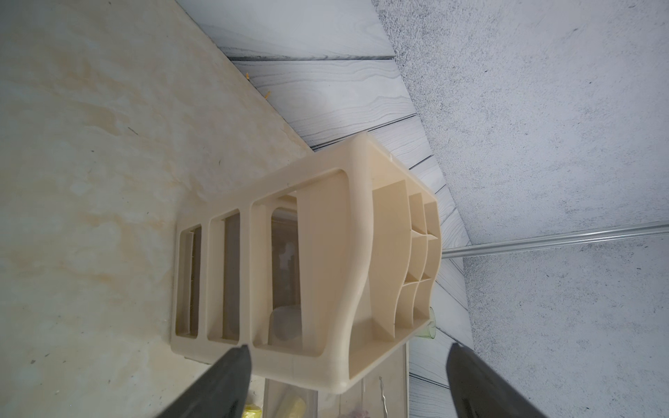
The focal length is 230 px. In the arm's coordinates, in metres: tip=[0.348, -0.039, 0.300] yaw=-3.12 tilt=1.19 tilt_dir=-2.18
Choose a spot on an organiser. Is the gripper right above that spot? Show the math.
Organiser: pixel (326, 253)
Going straight down, the gripper lands at: (115, 334)
Error right in the picture: about 0.040 m
Error up in the picture: about 0.053 m
Picture right, in the arm's axes = (cos(yaw), sin(yaw)) = (cos(-3.12), sin(-3.12)) = (-1.000, -0.022)
Picture up, in the arm's axes = (-sin(yaw), cos(yaw)) = (0.022, -1.000)
Move = error right * picture right + error up * picture up = 0.040 * (-1.000, -0.022) + 0.053 * (0.022, -1.000) = (-0.039, -0.054) m
New position = tip + move = (0.348, -0.039) + (-0.039, -0.054) = (0.309, -0.093) m
Distance to move = sqrt((-0.039)^2 + (-0.054)^2) = 0.067 m
Lined up (within 0.02 m)? 0.067 >= 0.02, so no
